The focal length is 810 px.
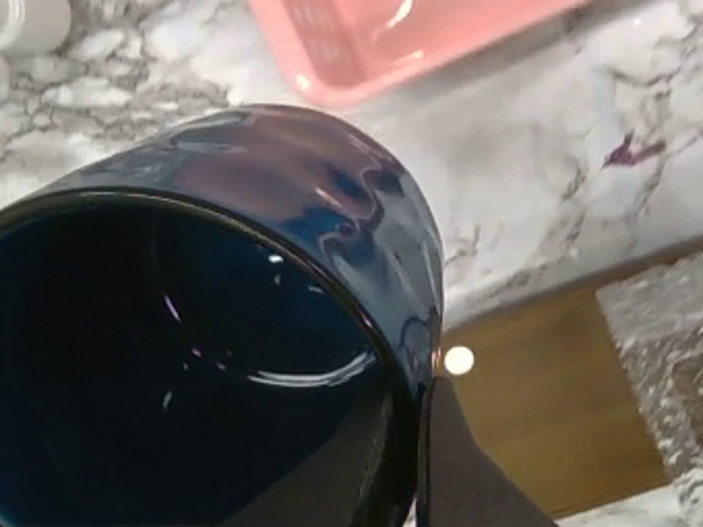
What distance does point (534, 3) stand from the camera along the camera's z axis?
1.115 ft

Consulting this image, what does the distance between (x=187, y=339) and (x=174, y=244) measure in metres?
0.024

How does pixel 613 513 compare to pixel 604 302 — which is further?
pixel 613 513

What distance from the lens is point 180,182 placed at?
0.128 m

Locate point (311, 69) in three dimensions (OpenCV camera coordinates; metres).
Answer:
(-0.013, -0.066, 0.280)

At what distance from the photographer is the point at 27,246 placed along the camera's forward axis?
0.157m

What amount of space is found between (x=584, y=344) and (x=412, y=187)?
0.598ft

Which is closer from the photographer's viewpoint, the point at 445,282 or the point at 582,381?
the point at 582,381

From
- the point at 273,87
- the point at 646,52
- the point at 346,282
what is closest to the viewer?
the point at 346,282

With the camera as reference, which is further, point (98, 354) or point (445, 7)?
point (445, 7)

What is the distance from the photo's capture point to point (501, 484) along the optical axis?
3.58 inches

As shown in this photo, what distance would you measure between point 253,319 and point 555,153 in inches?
7.77

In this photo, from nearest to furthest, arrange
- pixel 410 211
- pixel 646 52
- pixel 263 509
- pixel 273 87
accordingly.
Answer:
pixel 263 509 < pixel 410 211 < pixel 646 52 < pixel 273 87

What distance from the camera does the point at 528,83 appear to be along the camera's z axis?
1.148 feet

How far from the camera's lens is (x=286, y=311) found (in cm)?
20.4

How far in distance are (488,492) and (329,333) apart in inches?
4.62

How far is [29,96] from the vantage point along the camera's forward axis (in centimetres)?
39.0

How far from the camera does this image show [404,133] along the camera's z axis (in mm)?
364

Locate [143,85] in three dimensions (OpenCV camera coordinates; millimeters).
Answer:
(-92, -80, 380)

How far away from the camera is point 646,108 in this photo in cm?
34.3

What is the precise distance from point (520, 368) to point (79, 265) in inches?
8.57

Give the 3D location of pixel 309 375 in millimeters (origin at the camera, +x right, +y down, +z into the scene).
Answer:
(-10, 28, 205)

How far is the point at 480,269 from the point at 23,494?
0.249 metres
